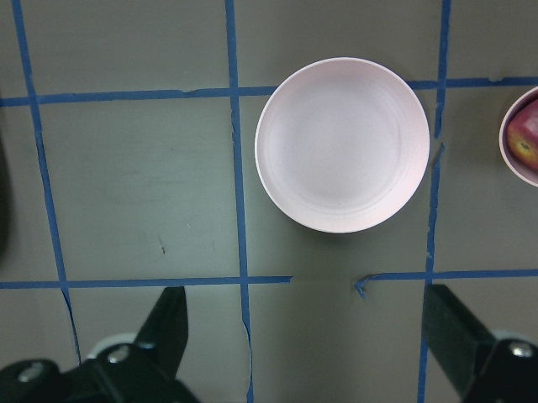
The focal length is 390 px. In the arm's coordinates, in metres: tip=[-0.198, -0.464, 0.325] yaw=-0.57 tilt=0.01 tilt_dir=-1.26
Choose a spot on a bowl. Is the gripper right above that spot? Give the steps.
Bowl: at (342, 143)
Spot straight below the gripper: (290, 177)
Gap right in the picture ~ 0.062 m
Gap up in the picture ~ 0.040 m
Picture right, in the arm's axes = (cos(yaw), sin(yaw)) = (cos(-0.57), sin(-0.57)) = (0.842, -0.540)
Picture up, in the arm's axes = (-sin(yaw), cos(yaw)) = (0.540, 0.842)
Move = gap right * picture right + gap up * picture up = 0.062 * (0.842, -0.540) + 0.040 * (0.540, 0.842) = (0.074, 0.000) m
Goal = tip + move = (-0.198, -0.464) + (0.074, 0.000) = (-0.124, -0.464) m
Length of the move = sqrt(0.074**2 + 0.000**2) = 0.074 m
Lined up (within 0.02 m)? 0.074 >= 0.02, so no
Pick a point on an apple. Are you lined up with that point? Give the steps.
Apple: at (522, 130)
Spot straight below the gripper: (290, 177)
Gap right in the picture ~ 0.253 m
Gap up in the picture ~ 0.053 m
Picture right, in the arm's axes = (cos(yaw), sin(yaw)) = (cos(-0.57), sin(-0.57)) = (0.842, -0.540)
Picture up, in the arm's axes = (-sin(yaw), cos(yaw)) = (0.540, 0.842)
Move = gap right * picture right + gap up * picture up = 0.253 * (0.842, -0.540) + 0.053 * (0.540, 0.842) = (0.242, -0.092) m
Goal = tip + move = (-0.198, -0.464) + (0.242, -0.092) = (0.044, -0.556) m
Length of the move = sqrt(0.242**2 + (-0.092)**2) = 0.259 m
Lined up (within 0.02 m)? 0.259 >= 0.02, so no
